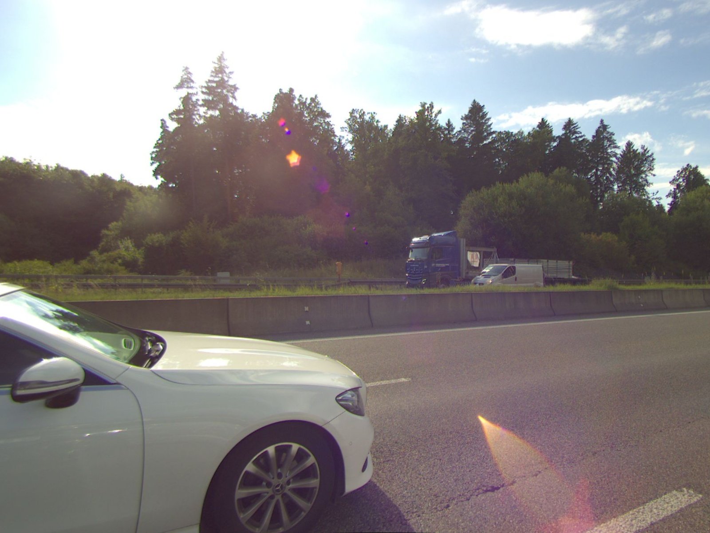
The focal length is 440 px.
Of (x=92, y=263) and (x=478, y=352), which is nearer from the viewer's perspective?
(x=478, y=352)

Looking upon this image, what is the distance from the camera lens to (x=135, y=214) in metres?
77.6

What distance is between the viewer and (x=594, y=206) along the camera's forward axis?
6659 cm

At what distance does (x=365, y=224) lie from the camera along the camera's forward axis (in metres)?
49.7

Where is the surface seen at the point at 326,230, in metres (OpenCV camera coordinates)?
(-2.95, -3.72, 47.28)

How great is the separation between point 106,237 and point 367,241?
5420 cm

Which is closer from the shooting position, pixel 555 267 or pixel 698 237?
pixel 555 267

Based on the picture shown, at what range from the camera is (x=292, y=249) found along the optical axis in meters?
43.1

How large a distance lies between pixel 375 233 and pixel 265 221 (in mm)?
11962

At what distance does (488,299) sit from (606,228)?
6286cm

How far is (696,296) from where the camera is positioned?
18932 millimetres

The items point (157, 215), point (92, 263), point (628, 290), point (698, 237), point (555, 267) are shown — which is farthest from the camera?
point (157, 215)

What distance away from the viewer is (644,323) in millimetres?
11426

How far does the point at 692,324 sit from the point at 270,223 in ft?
135

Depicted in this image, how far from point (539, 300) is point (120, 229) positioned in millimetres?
77923

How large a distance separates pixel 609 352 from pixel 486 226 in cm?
3704

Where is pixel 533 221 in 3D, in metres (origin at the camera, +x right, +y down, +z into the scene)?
(18.51, -4.51, 44.13)

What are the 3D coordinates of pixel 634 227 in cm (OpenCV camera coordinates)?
(3883, -521, 5810)

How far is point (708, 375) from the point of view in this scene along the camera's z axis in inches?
233

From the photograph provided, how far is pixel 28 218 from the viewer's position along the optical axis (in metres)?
83.0

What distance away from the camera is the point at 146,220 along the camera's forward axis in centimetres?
7817

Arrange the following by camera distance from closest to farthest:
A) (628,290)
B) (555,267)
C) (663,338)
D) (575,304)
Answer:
(663,338)
(575,304)
(628,290)
(555,267)

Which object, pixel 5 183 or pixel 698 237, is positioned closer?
pixel 698 237
